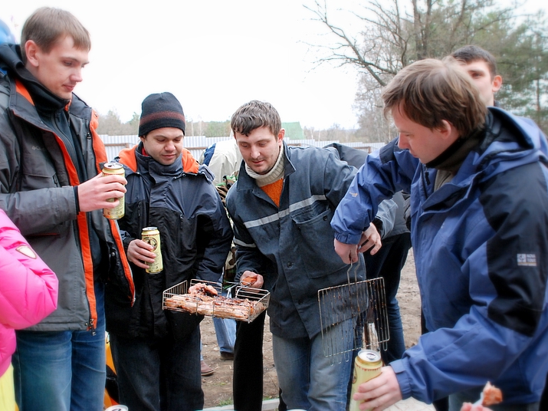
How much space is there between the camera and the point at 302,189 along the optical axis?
105 inches

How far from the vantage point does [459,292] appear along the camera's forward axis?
64.2 inches

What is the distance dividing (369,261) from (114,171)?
2270mm

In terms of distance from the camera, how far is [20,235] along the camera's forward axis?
5.42 ft

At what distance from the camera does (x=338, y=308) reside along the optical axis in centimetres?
262

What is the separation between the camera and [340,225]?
227 cm

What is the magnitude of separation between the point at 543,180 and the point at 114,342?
247 centimetres

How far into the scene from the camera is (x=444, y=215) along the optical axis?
1663 mm

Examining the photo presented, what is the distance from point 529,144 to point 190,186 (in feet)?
6.28

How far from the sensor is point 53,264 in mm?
2114

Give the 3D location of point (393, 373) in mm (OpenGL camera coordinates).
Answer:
(374, -524, -1466)

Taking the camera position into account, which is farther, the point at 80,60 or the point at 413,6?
the point at 413,6

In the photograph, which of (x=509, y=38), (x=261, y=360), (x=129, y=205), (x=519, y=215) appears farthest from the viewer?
(x=509, y=38)

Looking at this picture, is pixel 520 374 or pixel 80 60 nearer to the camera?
pixel 520 374

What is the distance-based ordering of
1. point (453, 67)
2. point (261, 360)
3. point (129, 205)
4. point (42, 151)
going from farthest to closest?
point (261, 360) → point (129, 205) → point (42, 151) → point (453, 67)

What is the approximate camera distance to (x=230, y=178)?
14.3 ft

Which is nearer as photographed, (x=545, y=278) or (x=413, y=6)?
(x=545, y=278)

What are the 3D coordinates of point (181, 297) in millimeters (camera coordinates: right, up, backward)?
(-504, -497, -2517)

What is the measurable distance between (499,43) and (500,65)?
1.11 meters

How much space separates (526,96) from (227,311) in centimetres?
1308

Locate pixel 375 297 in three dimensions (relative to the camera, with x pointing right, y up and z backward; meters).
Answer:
(0.61, -0.55, -2.80)

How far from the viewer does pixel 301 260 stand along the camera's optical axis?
2.64 meters

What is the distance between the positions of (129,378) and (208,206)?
116cm
